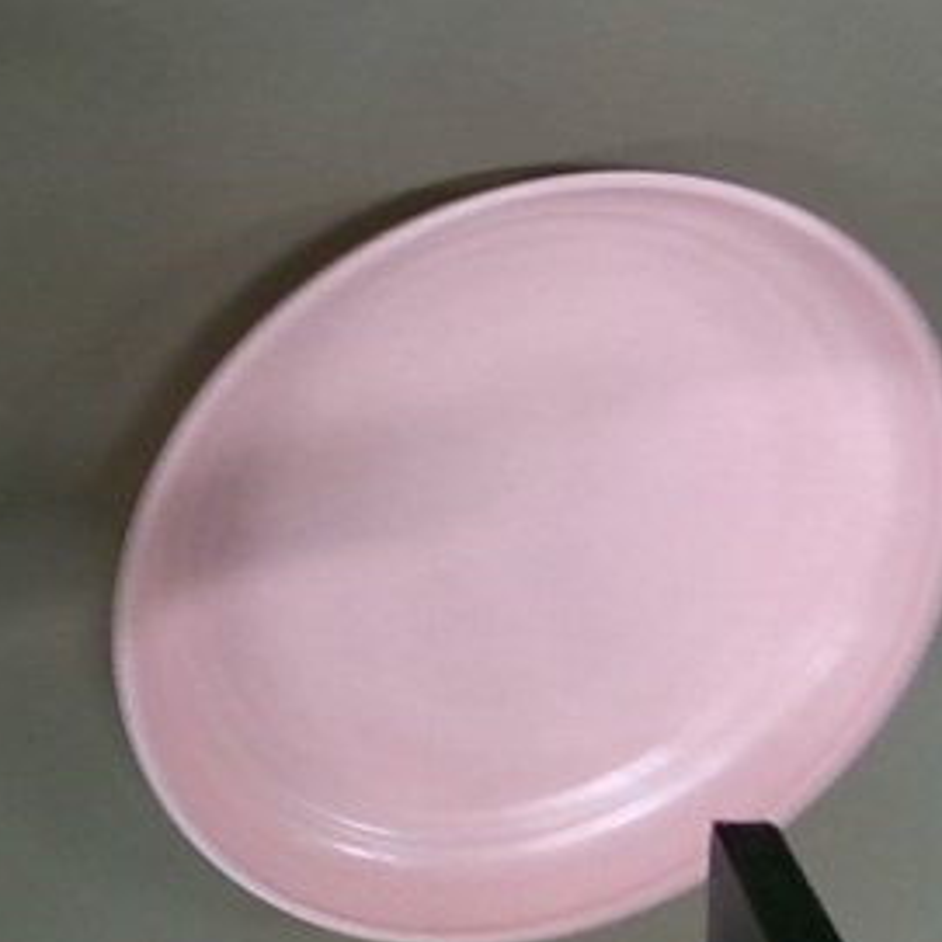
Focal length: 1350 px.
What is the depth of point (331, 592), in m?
0.31
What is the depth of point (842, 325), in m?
0.30
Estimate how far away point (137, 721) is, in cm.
28.0
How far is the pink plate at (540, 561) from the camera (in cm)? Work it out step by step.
Real size ≈ 19.6 cm
Opposite edges: (167, 808), (909, 305)
Apparent size = √((909 - 167)² + (808 - 305)²) = 896 px
Depth = focal length · real size / apparent size = 1350 · 19.6 / 896 = 29.5 cm
